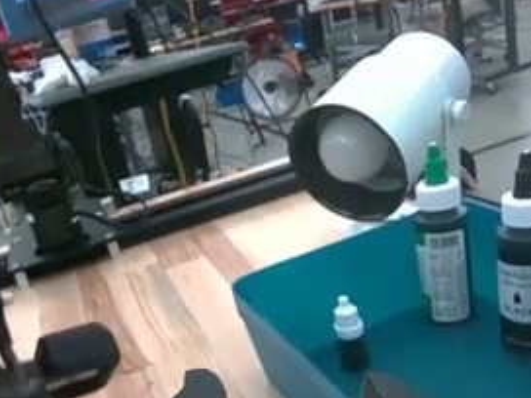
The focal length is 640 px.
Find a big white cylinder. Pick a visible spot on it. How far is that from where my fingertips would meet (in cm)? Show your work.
Where the fingertips would meet: at (296, 395), depth ≈ 10.9 cm
Big white cylinder: at (360, 137), depth ≈ 52.1 cm
Forward = object depth − fingertip depth = 52.1 − 10.9 = 41.2 cm
Right of the fingertips ≈ 9.2 cm
Down from the fingertips ≈ -14.0 cm
Total distance = √(forward² + right² + down²) = √(41.2² + 9.2² + (-14.0)²) = 44.5 cm
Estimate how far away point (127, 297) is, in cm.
61.4
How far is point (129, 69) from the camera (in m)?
1.343
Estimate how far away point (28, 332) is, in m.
0.590
